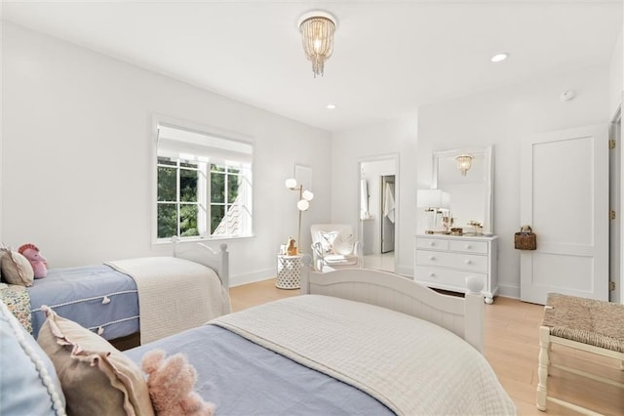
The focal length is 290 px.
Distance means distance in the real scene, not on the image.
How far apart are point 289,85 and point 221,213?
195cm

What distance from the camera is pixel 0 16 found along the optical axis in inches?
94.9

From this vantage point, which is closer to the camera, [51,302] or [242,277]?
[51,302]

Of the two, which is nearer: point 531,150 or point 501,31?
point 501,31

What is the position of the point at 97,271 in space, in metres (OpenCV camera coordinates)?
(-1.71, 0.51, 2.34)

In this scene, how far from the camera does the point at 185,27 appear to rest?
8.30ft

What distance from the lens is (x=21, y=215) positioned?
2.54m

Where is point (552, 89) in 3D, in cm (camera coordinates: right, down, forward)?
(282, -139, 345)

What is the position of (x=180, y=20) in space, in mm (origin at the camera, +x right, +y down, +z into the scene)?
(-1081, -1547, 2424)

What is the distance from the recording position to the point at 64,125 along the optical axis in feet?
9.09

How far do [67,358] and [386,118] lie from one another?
16.8 feet

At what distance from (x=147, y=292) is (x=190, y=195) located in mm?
1874

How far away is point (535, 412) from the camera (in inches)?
64.6

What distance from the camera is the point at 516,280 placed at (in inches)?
145

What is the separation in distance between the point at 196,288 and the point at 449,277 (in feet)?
9.99

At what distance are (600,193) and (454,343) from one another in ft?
10.5

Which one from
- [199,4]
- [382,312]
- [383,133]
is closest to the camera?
[382,312]

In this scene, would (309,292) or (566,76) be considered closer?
(309,292)

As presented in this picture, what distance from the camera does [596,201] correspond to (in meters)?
3.11

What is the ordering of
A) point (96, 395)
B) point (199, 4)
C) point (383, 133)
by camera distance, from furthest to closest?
1. point (383, 133)
2. point (199, 4)
3. point (96, 395)

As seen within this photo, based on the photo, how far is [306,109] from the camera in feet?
15.0

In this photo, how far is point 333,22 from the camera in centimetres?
237

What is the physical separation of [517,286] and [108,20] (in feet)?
16.8
